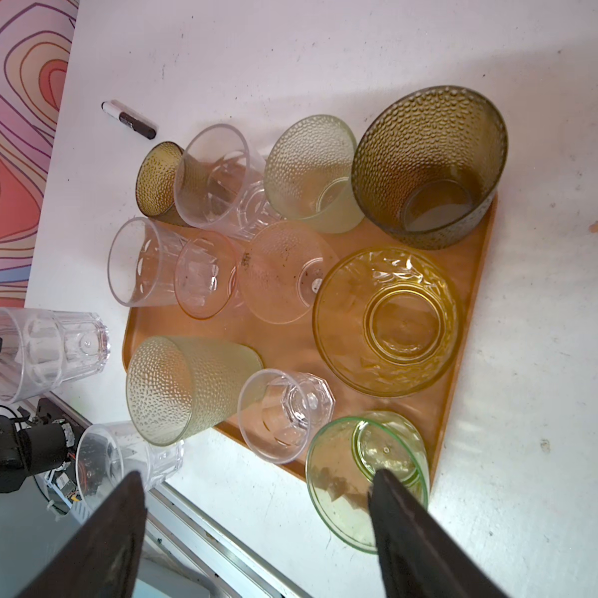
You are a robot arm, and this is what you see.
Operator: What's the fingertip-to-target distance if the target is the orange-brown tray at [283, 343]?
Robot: 23.8 cm
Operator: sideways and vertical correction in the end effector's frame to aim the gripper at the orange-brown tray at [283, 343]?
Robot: right: 3.4 cm, then down: 9.9 cm
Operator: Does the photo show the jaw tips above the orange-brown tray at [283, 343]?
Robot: no
